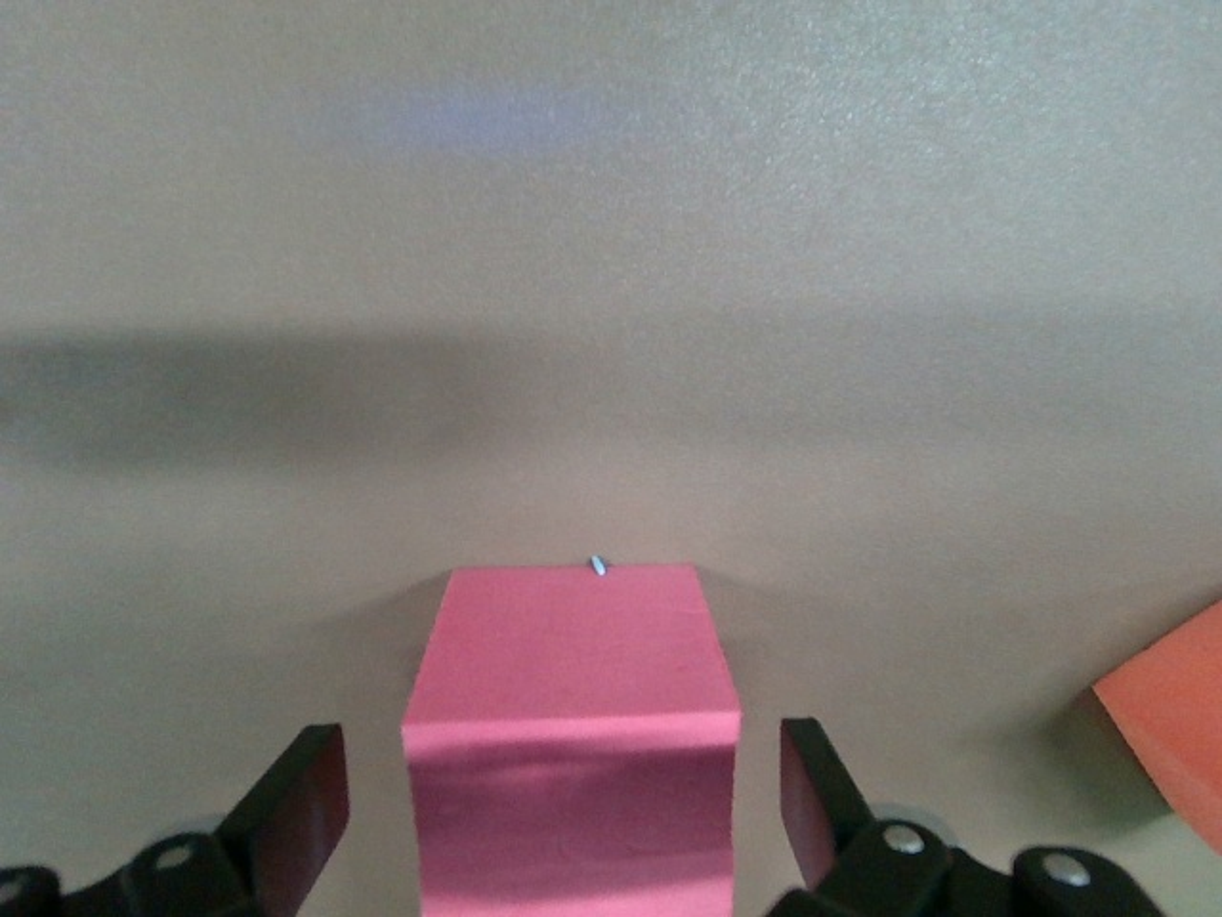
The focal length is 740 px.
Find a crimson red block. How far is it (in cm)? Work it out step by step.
Pixel: (571, 719)
Opposite edges: (403, 741), (737, 741)
Span in the image = 737 − 403 = 334 px
Actual span ≈ 5.5 cm
Depth = focal length × actual span ÷ span in the image = 740 × 5.5 ÷ 334 = 12.2 cm
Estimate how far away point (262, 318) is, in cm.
15.8
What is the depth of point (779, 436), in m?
0.17
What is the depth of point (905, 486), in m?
0.18
